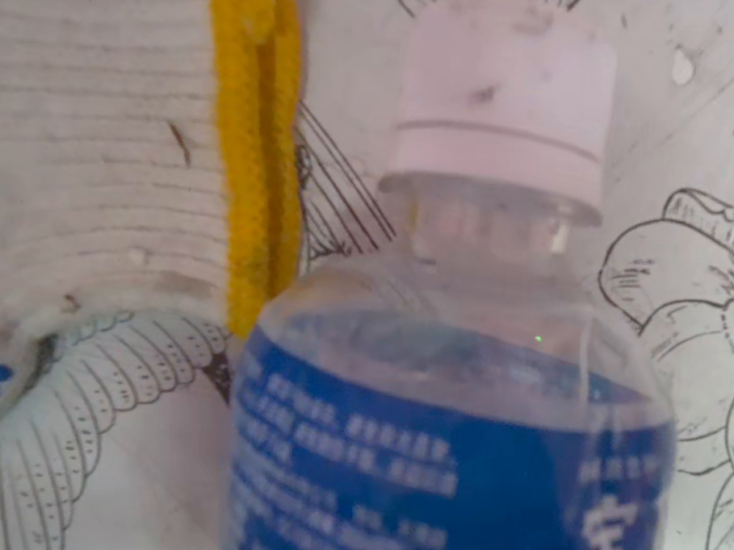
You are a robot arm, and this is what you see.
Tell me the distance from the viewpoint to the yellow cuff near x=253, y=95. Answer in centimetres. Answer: 9.7 centimetres
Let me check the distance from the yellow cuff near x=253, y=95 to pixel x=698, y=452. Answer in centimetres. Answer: 12.0 centimetres
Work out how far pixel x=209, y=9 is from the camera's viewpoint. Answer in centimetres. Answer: 9.6 centimetres
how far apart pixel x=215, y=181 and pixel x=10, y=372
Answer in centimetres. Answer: 4.8 centimetres
